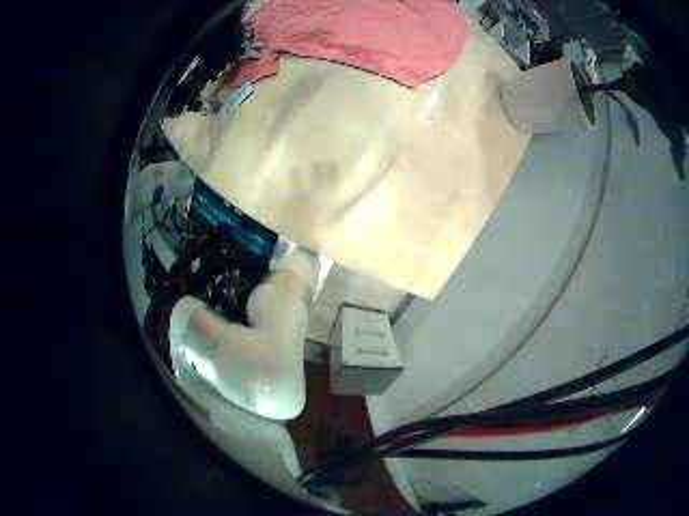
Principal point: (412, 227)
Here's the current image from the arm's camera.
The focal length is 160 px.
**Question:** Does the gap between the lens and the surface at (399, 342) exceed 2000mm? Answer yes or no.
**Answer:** No

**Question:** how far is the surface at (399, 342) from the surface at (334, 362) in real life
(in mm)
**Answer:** 482mm

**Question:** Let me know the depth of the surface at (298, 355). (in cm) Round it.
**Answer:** 12cm

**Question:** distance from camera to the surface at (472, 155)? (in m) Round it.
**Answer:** 0.35m

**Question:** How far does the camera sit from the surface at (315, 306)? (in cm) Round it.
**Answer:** 109cm

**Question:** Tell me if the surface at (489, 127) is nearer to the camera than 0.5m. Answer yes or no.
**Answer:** Yes

